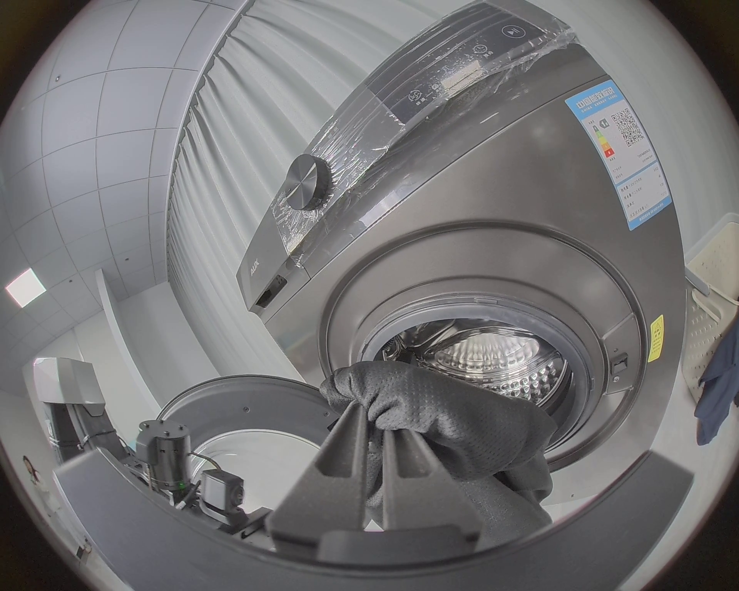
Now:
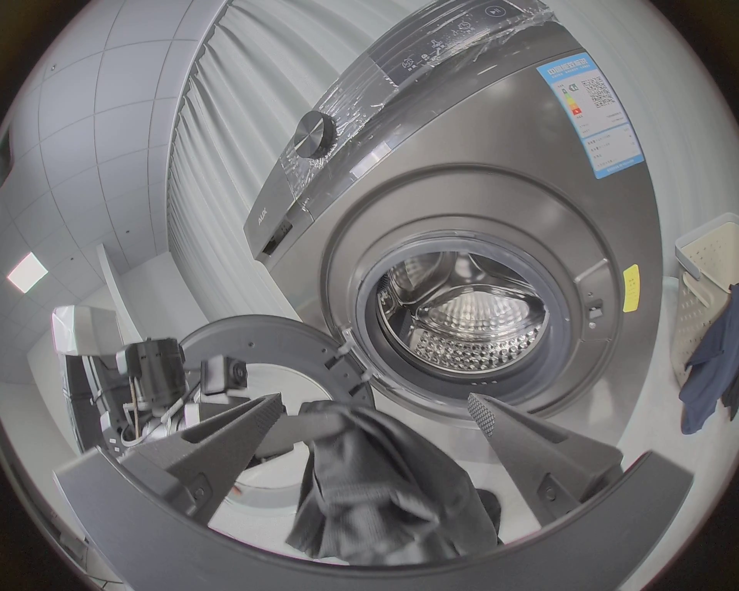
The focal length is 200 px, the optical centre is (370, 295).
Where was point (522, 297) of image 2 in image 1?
[531, 335]
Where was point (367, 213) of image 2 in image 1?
[370, 273]
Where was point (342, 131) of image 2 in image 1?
[339, 179]
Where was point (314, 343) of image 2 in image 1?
[314, 406]
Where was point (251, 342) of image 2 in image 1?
[246, 407]
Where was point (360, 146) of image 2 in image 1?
[361, 197]
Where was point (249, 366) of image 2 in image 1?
[246, 430]
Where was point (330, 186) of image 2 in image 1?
[327, 243]
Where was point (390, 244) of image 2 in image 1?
[396, 306]
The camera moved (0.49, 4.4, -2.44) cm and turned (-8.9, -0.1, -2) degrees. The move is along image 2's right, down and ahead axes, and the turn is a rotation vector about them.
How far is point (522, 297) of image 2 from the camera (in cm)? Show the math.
In image 1: (531, 335)
Lens distortion: too large to triangulate
Estimated depth: about 45.1 cm
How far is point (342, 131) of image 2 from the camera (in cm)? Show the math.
In image 1: (339, 179)
Lens distortion: too large to triangulate
Estimated depth: about 18.0 cm
